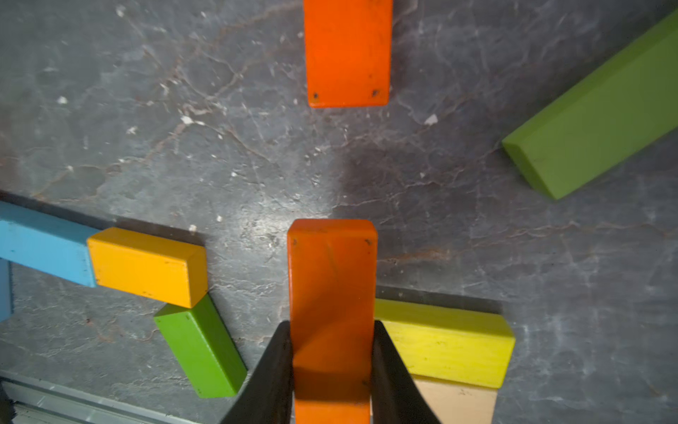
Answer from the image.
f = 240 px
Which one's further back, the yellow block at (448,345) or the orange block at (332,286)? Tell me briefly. The yellow block sits farther back.
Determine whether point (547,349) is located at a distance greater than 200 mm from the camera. nope
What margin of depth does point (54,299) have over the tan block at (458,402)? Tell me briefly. Estimated 58 mm.
